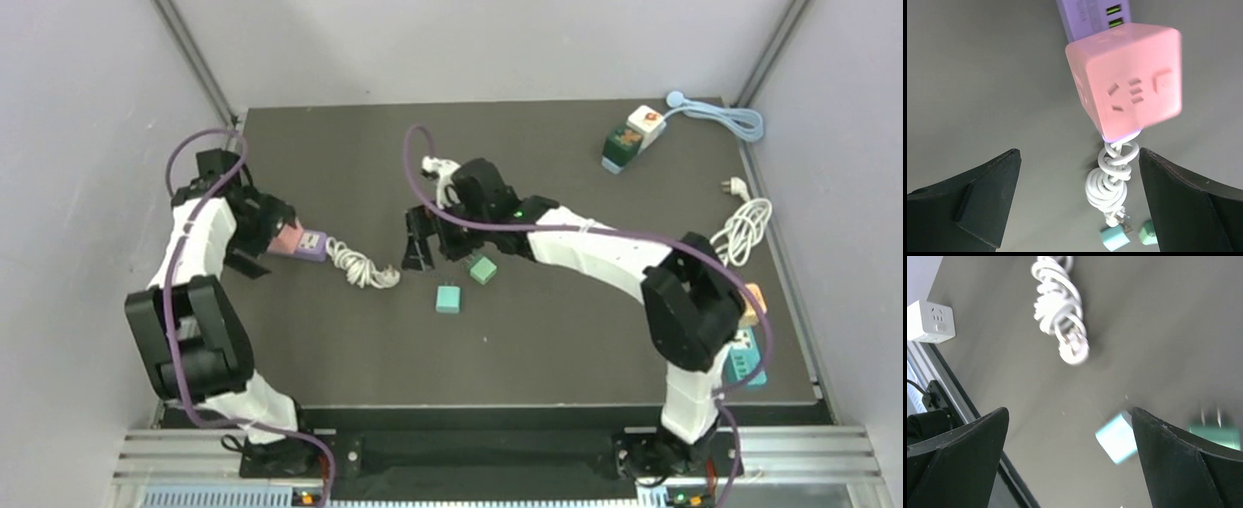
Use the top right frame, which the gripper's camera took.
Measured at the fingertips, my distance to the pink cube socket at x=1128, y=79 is 6.1 cm.
